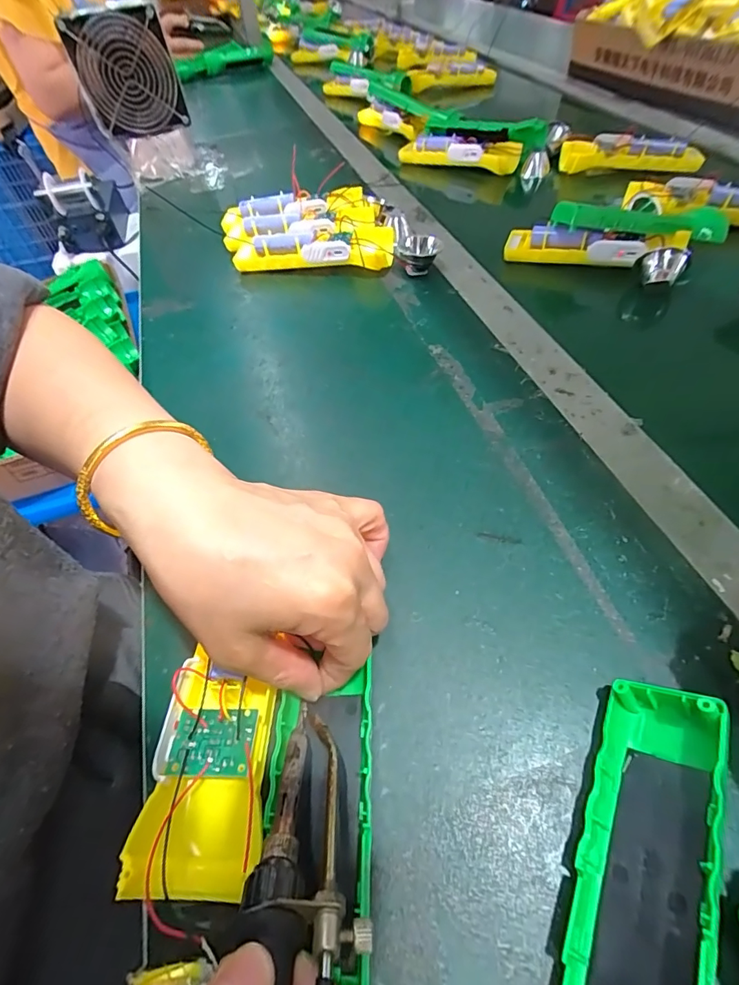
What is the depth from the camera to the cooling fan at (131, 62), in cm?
59.7
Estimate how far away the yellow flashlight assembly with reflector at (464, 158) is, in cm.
62.3
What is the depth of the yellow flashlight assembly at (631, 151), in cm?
59.0
